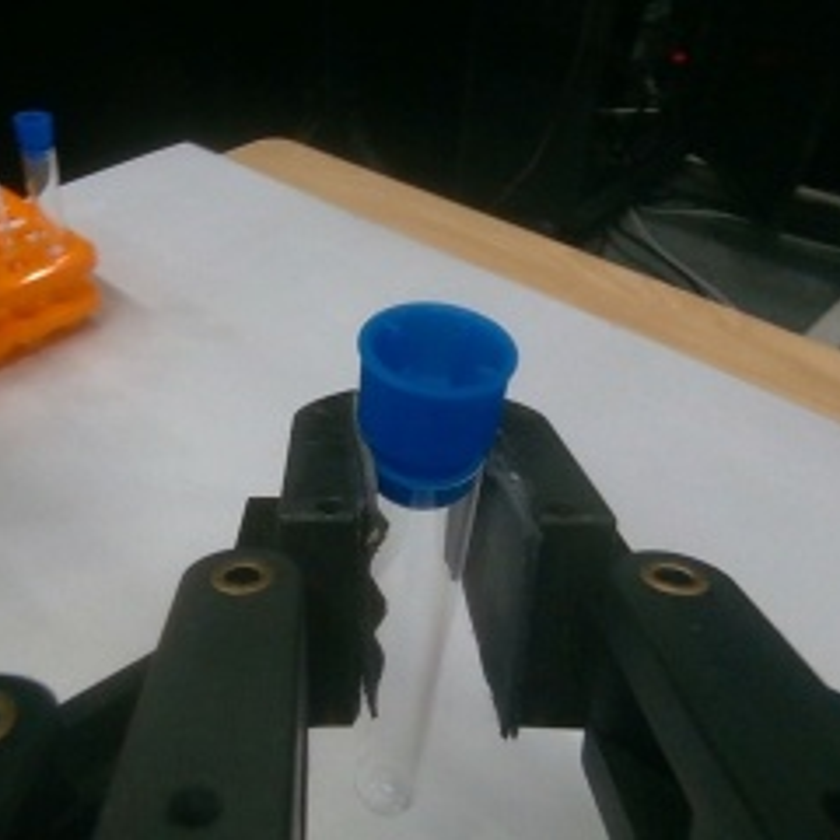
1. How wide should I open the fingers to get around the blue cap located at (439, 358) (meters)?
about 0.013 m
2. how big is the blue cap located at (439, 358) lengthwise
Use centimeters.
about 2.0 cm
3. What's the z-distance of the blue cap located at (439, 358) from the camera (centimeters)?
about 7.3 cm
